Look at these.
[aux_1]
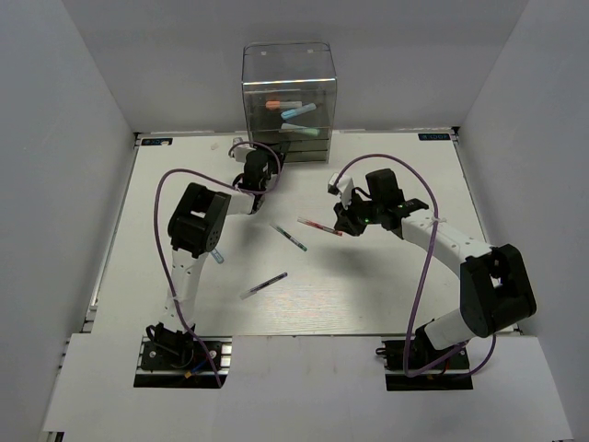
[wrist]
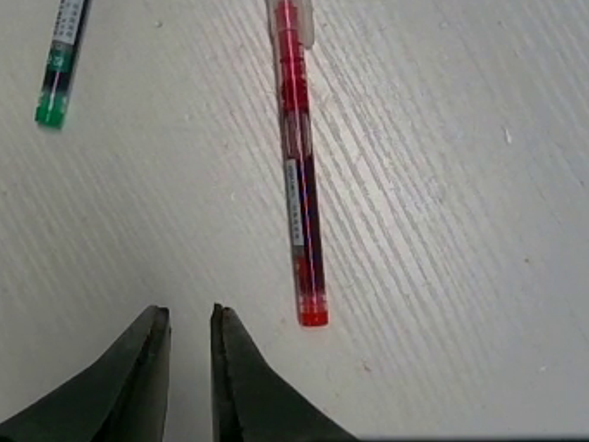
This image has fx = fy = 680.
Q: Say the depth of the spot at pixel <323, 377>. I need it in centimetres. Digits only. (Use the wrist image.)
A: 24.1
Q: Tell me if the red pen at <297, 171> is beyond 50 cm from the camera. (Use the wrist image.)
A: nope
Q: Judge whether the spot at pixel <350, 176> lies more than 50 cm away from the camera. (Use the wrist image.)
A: nope
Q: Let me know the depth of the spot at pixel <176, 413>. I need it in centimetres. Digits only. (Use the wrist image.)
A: 23.7
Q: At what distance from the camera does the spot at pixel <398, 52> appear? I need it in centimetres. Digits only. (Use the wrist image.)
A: 24.6
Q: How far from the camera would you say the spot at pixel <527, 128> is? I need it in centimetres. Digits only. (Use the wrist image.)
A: 24.9
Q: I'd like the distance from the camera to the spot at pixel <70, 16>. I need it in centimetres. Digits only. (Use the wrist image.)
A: 23.2
